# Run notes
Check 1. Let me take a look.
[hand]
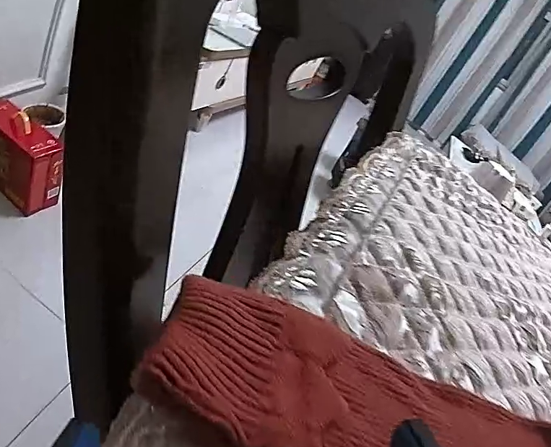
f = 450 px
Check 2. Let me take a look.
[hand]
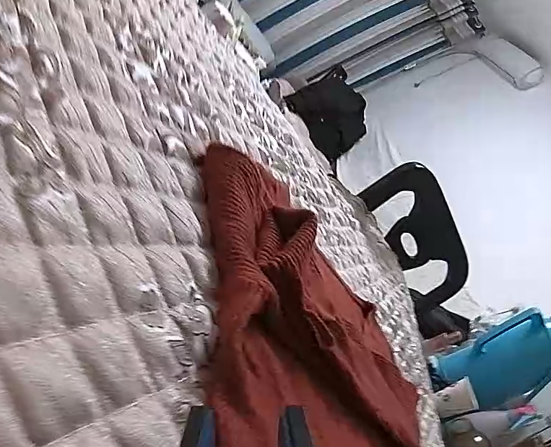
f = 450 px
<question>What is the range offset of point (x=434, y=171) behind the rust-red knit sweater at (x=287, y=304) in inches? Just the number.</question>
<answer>118.3</answer>
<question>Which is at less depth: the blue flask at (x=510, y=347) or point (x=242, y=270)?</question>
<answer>point (x=242, y=270)</answer>
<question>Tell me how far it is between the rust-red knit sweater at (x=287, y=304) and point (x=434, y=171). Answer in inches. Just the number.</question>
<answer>128.8</answer>
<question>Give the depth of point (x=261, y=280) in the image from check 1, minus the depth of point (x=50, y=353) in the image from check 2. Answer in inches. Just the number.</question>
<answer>3.6</answer>
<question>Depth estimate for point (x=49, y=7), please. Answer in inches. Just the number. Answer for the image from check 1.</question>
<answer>43.6</answer>
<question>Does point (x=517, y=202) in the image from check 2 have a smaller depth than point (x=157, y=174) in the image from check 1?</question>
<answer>No.</answer>
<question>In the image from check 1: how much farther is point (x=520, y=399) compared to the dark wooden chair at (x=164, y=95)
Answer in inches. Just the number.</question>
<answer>3.8</answer>
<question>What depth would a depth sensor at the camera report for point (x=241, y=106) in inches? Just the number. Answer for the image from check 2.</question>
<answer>18.1</answer>
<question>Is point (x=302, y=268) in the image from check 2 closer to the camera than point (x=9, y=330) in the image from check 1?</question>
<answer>Yes.</answer>
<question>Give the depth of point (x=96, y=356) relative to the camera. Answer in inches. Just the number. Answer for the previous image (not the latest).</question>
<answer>6.4</answer>
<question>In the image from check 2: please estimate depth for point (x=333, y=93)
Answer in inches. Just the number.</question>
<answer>133.4</answer>
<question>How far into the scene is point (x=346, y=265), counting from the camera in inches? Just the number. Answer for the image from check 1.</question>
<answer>9.2</answer>
